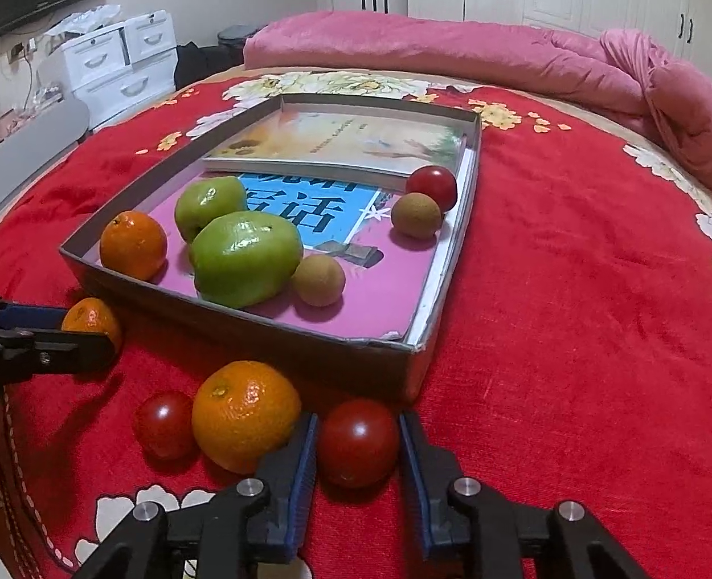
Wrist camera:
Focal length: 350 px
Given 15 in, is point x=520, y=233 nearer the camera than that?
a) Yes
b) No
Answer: a
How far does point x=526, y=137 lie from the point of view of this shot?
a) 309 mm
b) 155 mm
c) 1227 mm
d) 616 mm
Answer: a
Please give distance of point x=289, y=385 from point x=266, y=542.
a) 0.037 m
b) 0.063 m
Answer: b
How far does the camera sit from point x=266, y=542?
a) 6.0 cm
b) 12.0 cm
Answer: a
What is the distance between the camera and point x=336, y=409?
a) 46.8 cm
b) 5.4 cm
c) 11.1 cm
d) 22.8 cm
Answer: c
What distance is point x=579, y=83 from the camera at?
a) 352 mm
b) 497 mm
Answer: b
